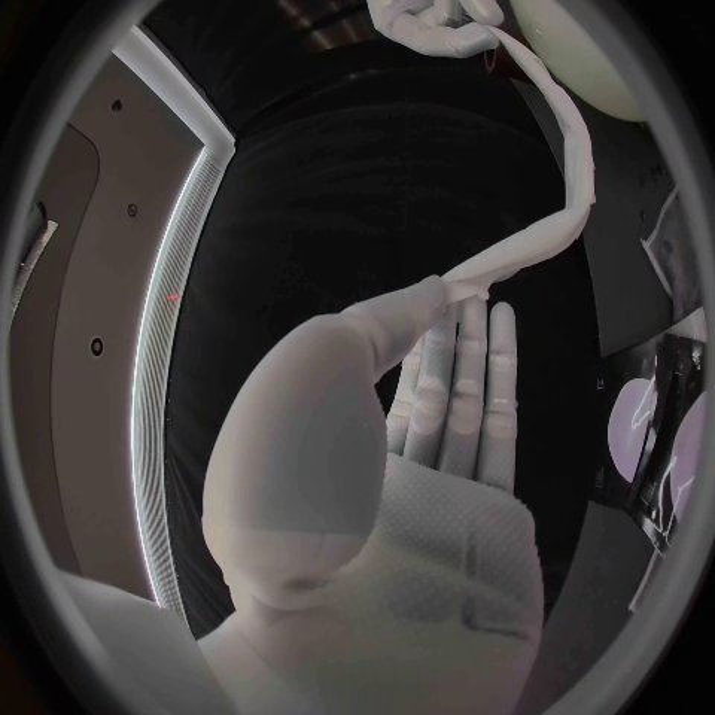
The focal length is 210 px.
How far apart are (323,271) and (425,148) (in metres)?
0.53

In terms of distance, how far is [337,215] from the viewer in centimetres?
62.9

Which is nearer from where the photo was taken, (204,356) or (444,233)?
(444,233)

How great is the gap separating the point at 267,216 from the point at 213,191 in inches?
24.80

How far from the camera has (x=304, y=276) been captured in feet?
2.09

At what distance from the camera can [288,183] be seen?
28.22 inches

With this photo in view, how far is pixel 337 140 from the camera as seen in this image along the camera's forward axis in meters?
0.67

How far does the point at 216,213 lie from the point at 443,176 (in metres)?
1.15

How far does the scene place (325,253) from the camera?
625 millimetres

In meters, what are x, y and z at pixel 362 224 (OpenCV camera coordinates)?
(0.007, -0.349, 0.601)

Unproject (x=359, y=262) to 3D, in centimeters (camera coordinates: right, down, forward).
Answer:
(-0.2, -23.4, 59.1)

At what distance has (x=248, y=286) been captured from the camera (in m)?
0.71

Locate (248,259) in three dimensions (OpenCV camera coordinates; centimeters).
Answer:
(-46.6, -32.9, 72.8)

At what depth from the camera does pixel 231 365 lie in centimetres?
68.9

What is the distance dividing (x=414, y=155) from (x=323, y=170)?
354 millimetres

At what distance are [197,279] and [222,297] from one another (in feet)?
0.98

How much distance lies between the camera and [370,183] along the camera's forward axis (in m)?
0.61

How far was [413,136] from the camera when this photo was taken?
0.58 metres

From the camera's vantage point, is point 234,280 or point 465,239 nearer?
point 465,239

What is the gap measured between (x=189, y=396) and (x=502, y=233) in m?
1.34

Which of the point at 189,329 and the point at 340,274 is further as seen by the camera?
the point at 189,329
